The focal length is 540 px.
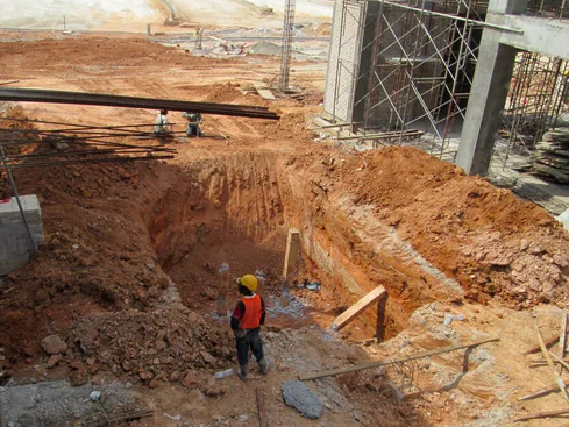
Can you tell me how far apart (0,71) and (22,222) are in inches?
574

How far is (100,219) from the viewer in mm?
10231

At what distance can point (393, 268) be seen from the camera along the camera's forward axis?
10.8 metres

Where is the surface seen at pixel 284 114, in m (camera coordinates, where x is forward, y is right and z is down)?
(18.25, 0.00, -3.37)

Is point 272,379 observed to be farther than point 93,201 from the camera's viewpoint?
No

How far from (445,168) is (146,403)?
311 inches

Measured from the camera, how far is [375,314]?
36.8ft

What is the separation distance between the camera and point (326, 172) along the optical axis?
13.0 metres

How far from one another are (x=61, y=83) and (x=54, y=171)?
9.78 m

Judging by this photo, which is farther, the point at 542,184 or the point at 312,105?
the point at 312,105

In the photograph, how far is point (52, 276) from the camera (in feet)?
27.1

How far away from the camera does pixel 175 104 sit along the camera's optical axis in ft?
17.1

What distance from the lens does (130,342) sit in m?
7.34

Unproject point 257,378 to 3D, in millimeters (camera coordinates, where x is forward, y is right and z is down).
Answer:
(7445, -371, 2291)

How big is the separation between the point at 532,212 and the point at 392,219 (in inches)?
104

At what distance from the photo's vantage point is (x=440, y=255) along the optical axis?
32.9 ft

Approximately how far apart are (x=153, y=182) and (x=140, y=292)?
4.45m

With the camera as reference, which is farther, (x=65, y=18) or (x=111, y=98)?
(x=65, y=18)

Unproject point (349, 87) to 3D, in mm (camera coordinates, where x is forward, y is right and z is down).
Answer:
(16599, 2019, -3891)

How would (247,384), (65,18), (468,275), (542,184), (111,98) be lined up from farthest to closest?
(65,18) → (542,184) → (468,275) → (247,384) → (111,98)

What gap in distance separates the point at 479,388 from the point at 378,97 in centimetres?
1090

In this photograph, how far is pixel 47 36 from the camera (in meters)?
28.5

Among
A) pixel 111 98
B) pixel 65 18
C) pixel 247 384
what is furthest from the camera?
pixel 65 18
